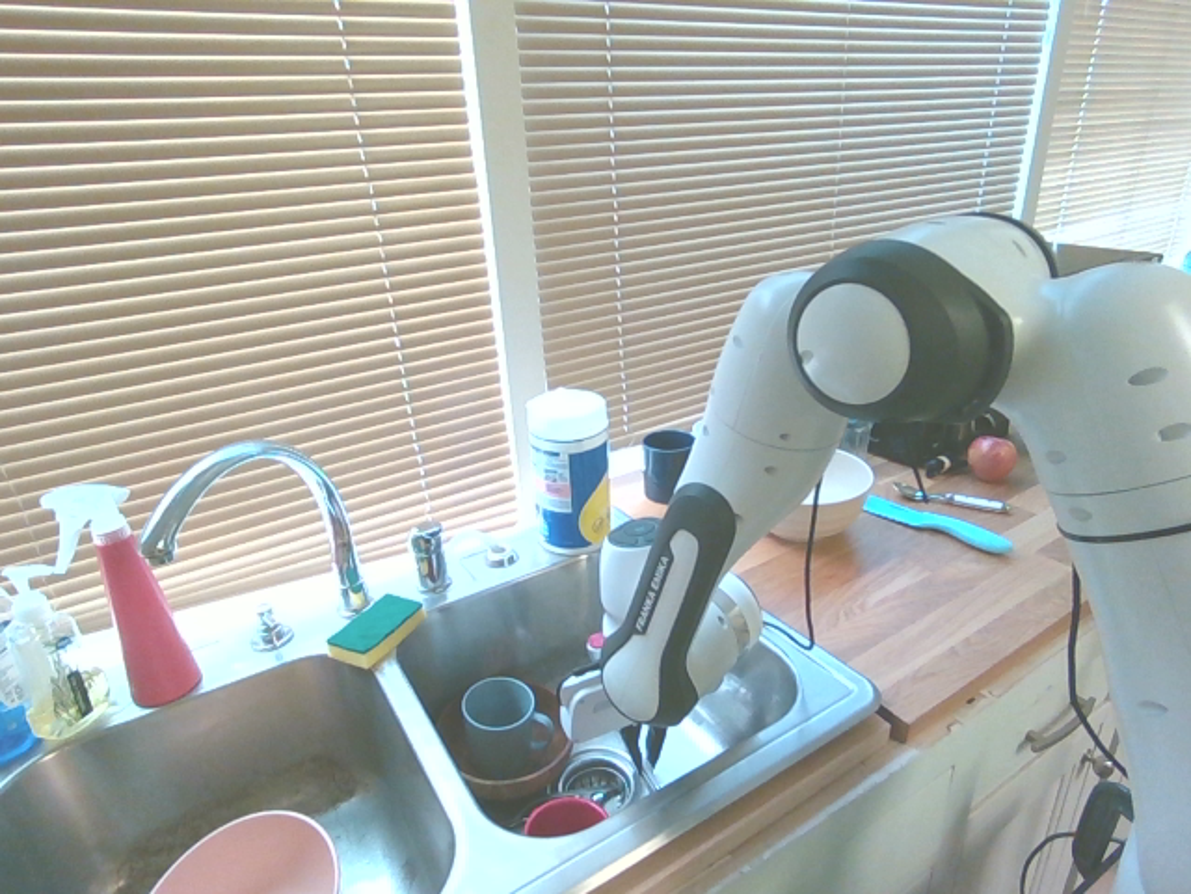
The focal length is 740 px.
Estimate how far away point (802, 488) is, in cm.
58.8
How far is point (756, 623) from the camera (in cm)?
71.9
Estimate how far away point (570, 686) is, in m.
0.804
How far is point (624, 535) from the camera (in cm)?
75.0
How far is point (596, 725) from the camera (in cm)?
82.3
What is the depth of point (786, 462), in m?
0.563
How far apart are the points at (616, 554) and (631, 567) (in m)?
0.020
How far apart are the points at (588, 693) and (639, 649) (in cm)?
18.8
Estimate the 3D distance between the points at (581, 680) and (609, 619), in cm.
8.5
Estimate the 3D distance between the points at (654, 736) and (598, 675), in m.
0.131
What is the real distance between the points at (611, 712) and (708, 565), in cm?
32.5
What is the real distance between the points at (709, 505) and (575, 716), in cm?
35.8
